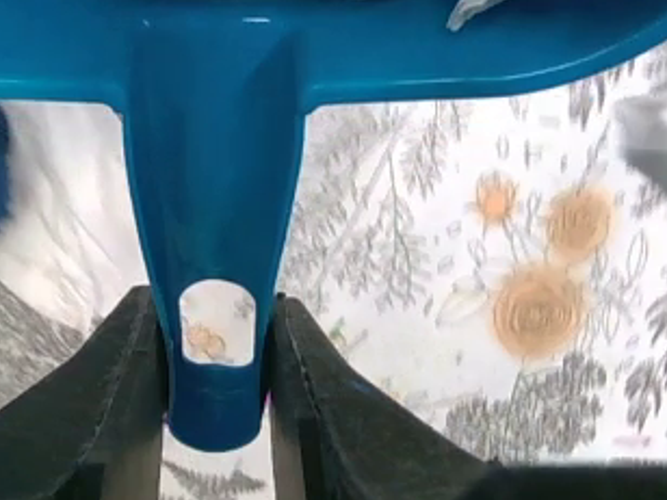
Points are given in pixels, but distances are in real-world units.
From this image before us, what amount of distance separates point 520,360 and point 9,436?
1.072 feet

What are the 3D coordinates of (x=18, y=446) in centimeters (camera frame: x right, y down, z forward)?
(-3.0, 1.9, 7.9)

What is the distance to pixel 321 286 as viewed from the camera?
36.2 centimetres

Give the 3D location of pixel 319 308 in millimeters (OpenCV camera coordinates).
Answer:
(-7, 24, 364)

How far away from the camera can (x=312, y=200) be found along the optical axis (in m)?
0.35

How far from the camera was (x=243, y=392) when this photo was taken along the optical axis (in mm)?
128

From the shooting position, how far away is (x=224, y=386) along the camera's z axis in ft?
0.42

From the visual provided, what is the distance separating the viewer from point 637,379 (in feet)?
1.31

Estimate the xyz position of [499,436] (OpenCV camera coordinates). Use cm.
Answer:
(7.2, 8.3, 39.4)

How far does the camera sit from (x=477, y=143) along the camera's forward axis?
14.13 inches

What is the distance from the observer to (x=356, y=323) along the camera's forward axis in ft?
1.21

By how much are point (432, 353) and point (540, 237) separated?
6.8cm

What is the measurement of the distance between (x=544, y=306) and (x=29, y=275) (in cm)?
21.9

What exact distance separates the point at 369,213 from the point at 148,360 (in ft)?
0.83

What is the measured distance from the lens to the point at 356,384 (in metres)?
0.10

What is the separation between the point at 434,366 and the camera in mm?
380
